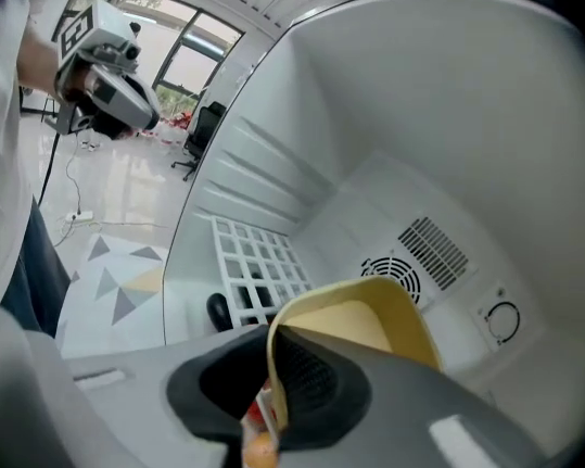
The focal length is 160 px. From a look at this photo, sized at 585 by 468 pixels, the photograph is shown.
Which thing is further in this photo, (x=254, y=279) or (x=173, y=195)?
(x=173, y=195)

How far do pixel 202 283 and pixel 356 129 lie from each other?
387 millimetres

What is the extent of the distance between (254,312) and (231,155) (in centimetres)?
17.4

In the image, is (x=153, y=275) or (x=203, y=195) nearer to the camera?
(x=203, y=195)

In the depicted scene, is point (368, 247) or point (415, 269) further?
point (368, 247)

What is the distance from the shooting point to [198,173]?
0.173 m

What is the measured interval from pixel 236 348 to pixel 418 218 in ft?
0.804

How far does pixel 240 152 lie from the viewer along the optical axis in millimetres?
177

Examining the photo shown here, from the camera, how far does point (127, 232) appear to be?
1271mm

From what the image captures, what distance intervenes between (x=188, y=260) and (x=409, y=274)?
338mm

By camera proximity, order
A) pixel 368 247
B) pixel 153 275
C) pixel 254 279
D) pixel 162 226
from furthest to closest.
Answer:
pixel 162 226 → pixel 153 275 → pixel 368 247 → pixel 254 279

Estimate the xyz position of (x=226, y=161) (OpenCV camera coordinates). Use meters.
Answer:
(-0.077, -0.087, 0.177)

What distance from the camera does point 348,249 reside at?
0.827 ft

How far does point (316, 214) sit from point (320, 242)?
55 mm

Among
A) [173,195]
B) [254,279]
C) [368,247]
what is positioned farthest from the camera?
[173,195]

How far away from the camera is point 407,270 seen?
0.188 meters

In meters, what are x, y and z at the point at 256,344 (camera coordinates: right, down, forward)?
(-0.020, 0.067, 0.085)

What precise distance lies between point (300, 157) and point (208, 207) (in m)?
0.143

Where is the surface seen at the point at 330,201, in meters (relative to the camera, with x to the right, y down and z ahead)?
(0.069, -0.059, 0.294)

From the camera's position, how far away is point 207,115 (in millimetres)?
2085

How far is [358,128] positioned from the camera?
0.212 metres

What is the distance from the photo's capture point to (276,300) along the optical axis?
0.577 ft

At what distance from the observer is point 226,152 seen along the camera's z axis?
17.0 cm
